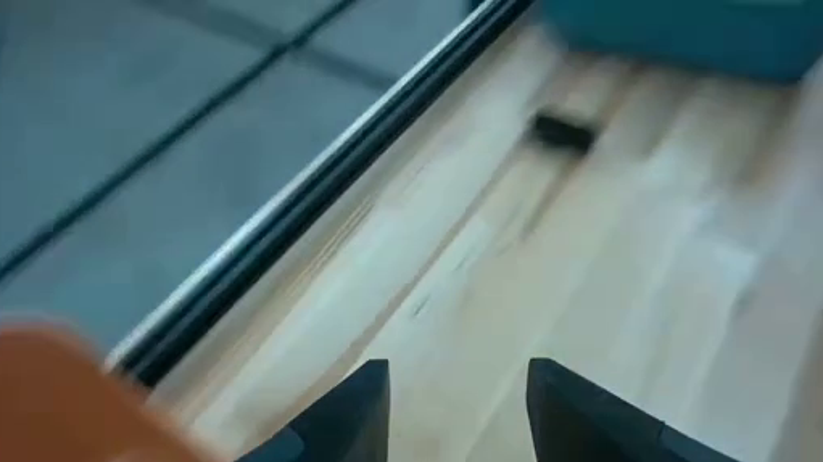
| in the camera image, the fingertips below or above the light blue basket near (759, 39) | Below. |
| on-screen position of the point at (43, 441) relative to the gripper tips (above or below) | Below. |
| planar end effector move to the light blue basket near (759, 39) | 25 centimetres right / 11 centimetres up. |
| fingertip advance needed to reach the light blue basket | 35 centimetres. |
